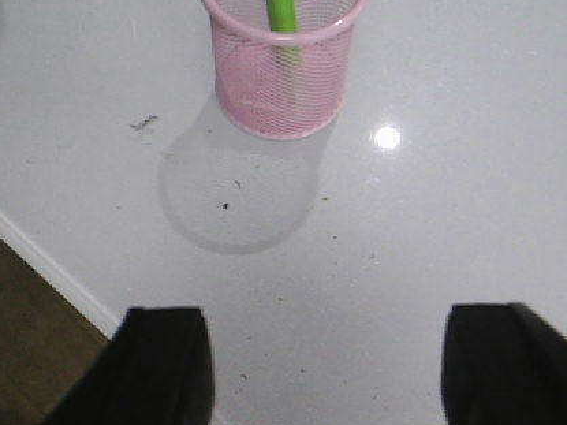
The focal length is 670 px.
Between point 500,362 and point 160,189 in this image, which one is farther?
point 160,189

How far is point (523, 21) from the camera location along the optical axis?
0.451 metres

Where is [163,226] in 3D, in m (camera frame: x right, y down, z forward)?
(-0.067, 0.007, 0.380)

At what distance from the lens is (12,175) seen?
392 millimetres

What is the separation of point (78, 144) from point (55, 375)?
818 millimetres

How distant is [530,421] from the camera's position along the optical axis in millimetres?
87

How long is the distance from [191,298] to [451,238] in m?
0.148

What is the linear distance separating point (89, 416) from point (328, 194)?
0.307 meters

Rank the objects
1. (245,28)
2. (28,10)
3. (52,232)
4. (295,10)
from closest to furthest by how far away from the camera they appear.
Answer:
(245,28), (52,232), (295,10), (28,10)

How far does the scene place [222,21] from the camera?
32.1 cm

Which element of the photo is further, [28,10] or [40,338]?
[40,338]

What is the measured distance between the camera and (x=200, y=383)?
108 mm

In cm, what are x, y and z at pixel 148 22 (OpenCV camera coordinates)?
(-8.9, -12.5, 44.2)

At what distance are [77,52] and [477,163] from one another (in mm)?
260

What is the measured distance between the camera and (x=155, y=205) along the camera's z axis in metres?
0.385

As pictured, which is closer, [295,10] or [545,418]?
[545,418]

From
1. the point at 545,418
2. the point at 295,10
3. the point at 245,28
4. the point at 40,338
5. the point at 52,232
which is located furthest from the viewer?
the point at 40,338

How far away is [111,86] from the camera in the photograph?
0.419 meters

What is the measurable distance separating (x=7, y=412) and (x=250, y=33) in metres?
0.967

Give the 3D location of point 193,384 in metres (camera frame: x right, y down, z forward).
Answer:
(-0.013, 0.025, 0.102)

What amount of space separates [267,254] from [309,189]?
4.8cm

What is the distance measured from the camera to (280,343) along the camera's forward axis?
0.353m

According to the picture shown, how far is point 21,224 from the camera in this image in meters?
0.379
